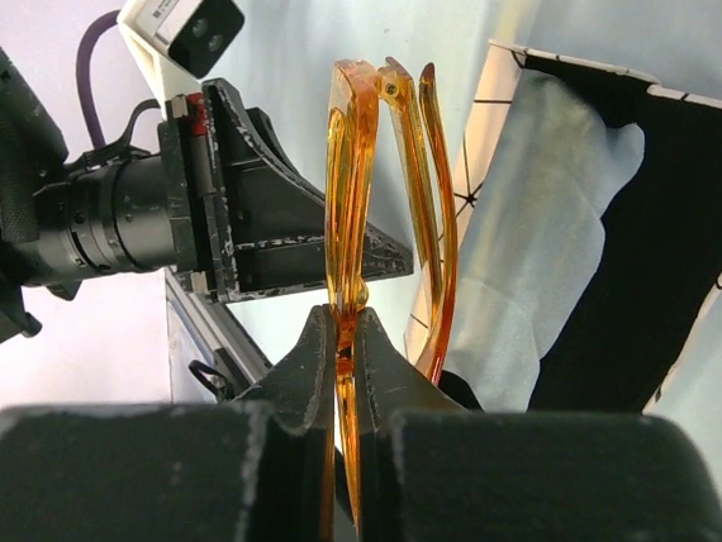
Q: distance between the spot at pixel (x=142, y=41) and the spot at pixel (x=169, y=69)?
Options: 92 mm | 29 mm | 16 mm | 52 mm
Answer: 16 mm
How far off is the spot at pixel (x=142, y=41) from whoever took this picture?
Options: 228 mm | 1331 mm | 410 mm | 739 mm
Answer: 228 mm
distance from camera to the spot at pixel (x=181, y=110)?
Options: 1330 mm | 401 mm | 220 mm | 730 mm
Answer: 220 mm
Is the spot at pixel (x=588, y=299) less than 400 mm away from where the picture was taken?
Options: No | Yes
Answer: Yes
